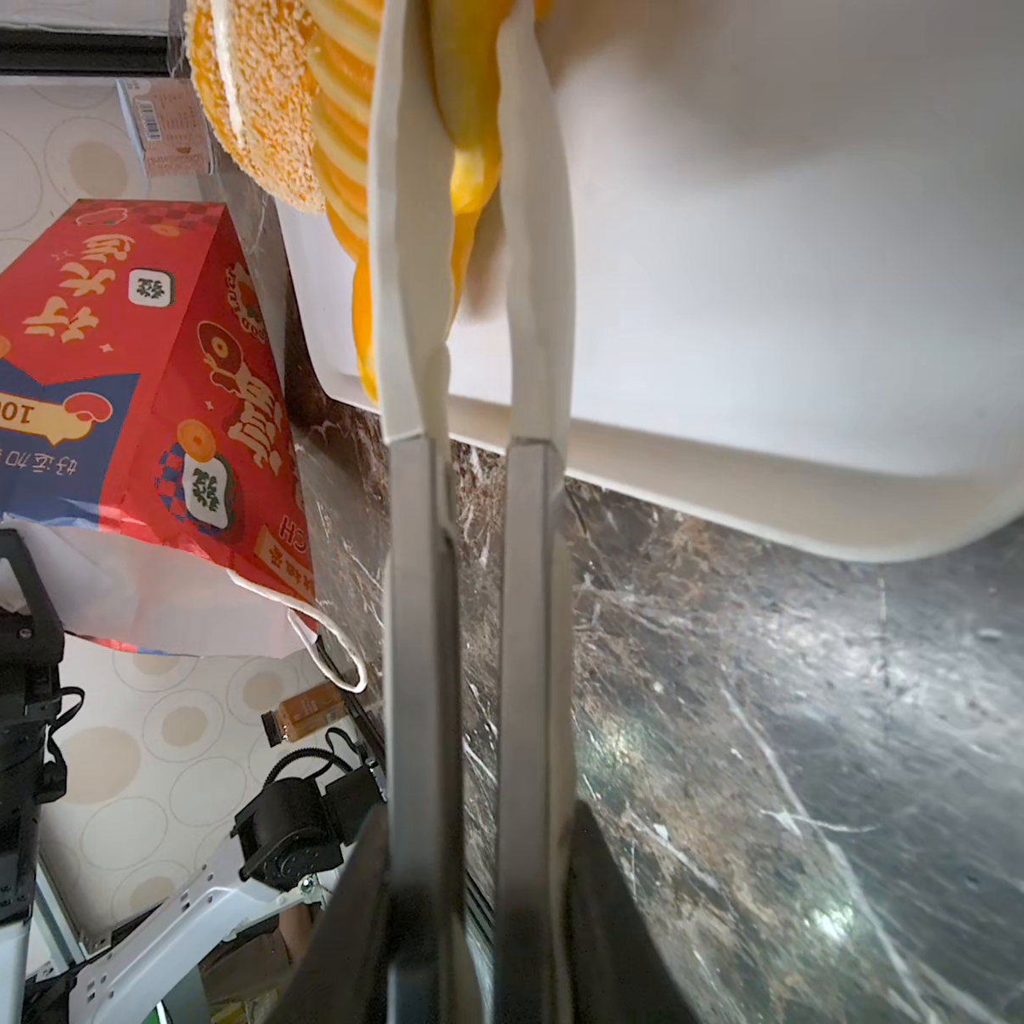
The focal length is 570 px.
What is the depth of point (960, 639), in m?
0.103
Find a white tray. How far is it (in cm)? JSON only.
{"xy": [872, 183], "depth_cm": 9.1}
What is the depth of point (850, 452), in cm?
10.7
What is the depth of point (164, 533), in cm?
31.0
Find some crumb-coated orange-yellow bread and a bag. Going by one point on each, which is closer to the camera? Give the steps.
Crumb-coated orange-yellow bread: at (253, 79), depth ≈ 19.2 cm
Bag: at (93, 421), depth ≈ 31.3 cm
Comparison: 19.2 < 31.3
Closer: crumb-coated orange-yellow bread
